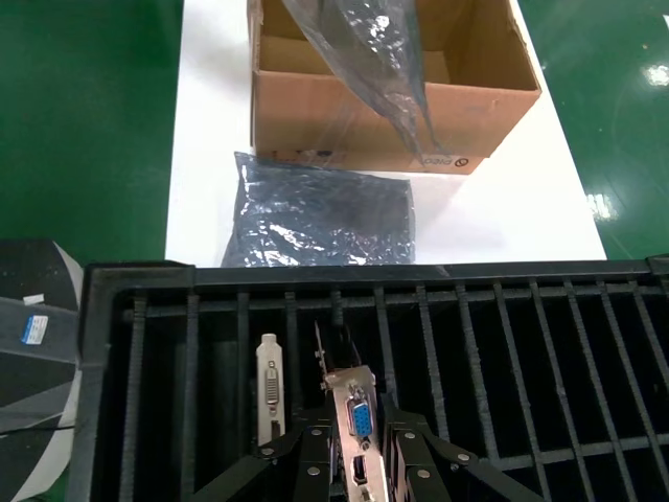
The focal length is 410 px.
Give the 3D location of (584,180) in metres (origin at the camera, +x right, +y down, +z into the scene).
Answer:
(1.004, -0.297, 1.643)

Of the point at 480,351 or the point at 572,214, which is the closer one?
the point at 480,351

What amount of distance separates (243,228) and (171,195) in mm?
104

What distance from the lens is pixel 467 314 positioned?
0.37 m

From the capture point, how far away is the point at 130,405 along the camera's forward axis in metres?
0.29

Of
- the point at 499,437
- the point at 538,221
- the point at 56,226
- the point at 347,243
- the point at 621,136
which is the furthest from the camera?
the point at 621,136

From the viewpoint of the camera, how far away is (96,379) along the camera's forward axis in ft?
0.90

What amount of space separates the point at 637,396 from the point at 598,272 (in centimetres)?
11.7

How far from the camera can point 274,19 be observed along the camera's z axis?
1.940 feet

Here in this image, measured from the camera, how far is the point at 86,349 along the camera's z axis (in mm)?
276

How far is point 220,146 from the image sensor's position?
533mm

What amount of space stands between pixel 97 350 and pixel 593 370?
1.355ft

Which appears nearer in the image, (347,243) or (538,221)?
(347,243)

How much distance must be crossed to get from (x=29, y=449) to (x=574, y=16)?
268.1 cm

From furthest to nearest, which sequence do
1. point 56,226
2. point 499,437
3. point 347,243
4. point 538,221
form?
point 56,226
point 538,221
point 347,243
point 499,437

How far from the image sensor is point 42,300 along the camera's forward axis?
829mm

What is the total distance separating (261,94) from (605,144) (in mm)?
1844

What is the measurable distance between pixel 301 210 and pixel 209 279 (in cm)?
20.3

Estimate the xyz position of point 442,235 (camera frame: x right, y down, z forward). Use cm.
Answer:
(14.0, -2.4, 54.4)

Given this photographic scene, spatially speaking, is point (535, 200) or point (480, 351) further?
point (535, 200)

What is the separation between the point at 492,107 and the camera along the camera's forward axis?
450 millimetres

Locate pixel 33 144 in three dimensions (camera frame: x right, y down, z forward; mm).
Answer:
(-904, -325, 1209)

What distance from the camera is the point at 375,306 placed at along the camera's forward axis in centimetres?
35.7
